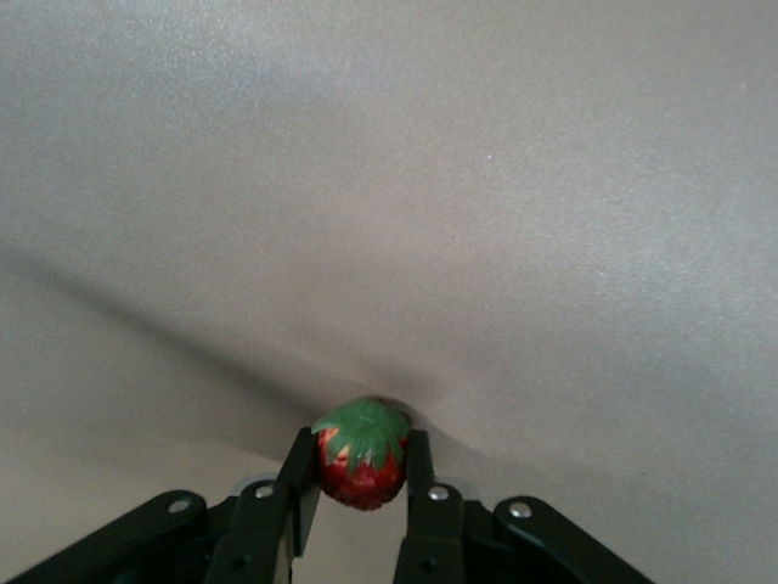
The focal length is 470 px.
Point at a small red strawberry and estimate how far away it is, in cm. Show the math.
Position in the image: (361, 453)
Opposite edges: (351, 506), (365, 398)
Apparent size = sqrt((365 - 351)**2 + (506 - 398)**2) = 109 px
Physical size ~ 3.3 cm
Depth = focal length * physical size / apparent size = 470 * 3.3 / 109 = 14.2 cm
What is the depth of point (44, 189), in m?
0.14
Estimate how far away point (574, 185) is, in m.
0.14
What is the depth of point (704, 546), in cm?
16.9
